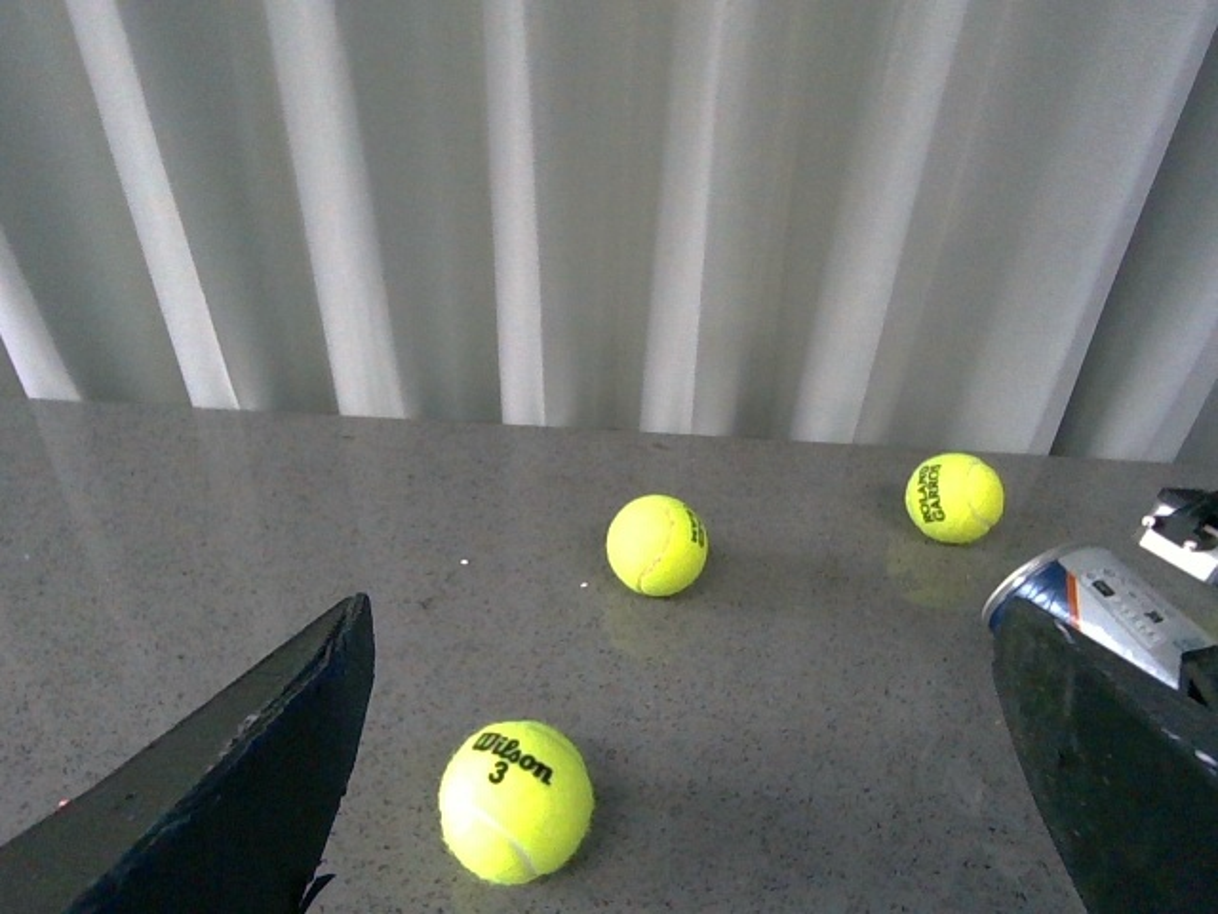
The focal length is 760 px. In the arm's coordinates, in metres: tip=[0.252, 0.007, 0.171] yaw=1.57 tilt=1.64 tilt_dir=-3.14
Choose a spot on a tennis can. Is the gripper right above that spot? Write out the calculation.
Tennis can: at (1095, 587)
Spot straight below the gripper: below the image
Error right in the image ≈ 0.245 m
Error up in the image ≈ 0.236 m
Image right, in the arm's axes = (cos(yaw), sin(yaw)) = (cos(1.57), sin(1.57)) = (0.001, 1.000)
Image up, in the arm's axes = (-sin(yaw), cos(yaw)) = (-1.000, 0.001)
Move = error right × image right + error up × image up = 0.245 × (0.001, 1.000) + 0.236 × (-1.000, 0.001) = (-0.236, 0.245) m
Target = tip + move = (0.252, 0.007) + (-0.236, 0.245) = (0.016, 0.252) m
Length of the move = √((-0.236)² + 0.245²) = 0.340 m
Lined up (within 0.02 m)? 0.340 ≥ 0.02, so no
